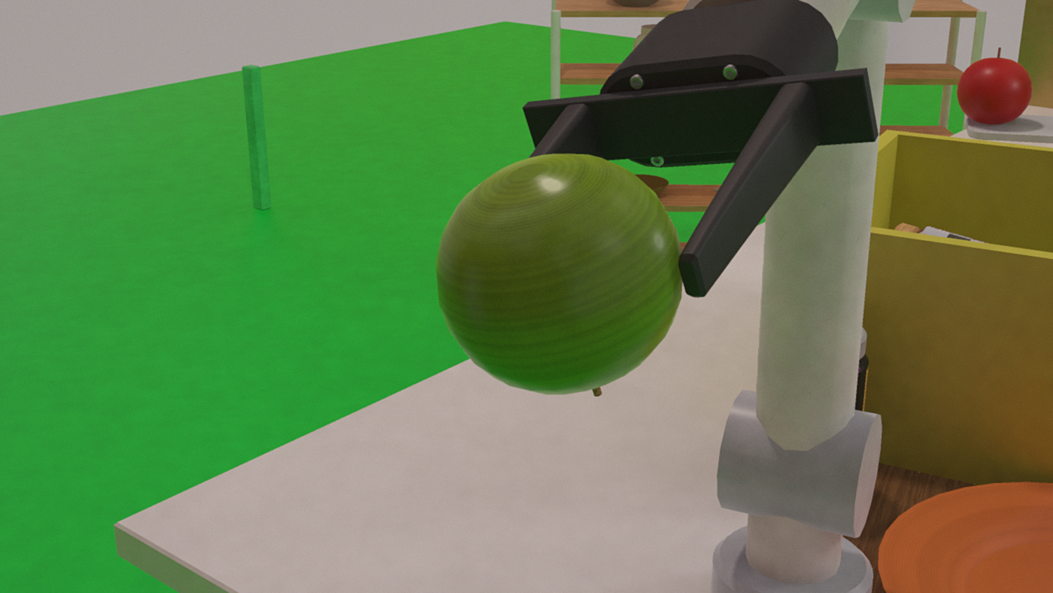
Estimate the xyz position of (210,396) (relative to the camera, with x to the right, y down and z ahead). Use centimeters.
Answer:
(-63.4, 20.1, 255.1)

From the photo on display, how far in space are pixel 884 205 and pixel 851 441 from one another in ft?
1.626

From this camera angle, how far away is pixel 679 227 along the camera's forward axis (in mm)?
3568

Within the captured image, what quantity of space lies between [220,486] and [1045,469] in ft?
1.851

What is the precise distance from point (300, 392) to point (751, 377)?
164.8cm

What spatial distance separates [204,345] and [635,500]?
6.827ft

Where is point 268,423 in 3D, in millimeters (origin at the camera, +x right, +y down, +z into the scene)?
(-495, 243, 2440)

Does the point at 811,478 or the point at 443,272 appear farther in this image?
the point at 811,478

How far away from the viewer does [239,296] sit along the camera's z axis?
10.100 feet

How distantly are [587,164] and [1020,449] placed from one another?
24.60 inches

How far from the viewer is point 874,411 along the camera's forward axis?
90.1 centimetres

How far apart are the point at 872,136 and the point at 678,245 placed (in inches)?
3.86

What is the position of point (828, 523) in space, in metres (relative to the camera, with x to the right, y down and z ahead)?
(0.162, 0.122, 0.682)

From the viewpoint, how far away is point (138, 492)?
86.39 inches

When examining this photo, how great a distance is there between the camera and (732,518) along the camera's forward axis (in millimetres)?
847

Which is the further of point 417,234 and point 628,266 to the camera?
point 417,234

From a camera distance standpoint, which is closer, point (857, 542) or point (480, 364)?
point (480, 364)

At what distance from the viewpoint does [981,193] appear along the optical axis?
1100 mm

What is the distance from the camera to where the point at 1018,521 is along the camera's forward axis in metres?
0.818

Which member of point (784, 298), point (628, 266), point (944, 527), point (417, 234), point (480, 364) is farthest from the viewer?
point (417, 234)

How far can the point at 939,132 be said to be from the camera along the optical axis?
279.9 cm

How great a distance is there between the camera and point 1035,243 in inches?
42.99

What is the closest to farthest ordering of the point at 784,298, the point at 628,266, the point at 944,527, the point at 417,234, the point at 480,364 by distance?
the point at 628,266
the point at 480,364
the point at 784,298
the point at 944,527
the point at 417,234
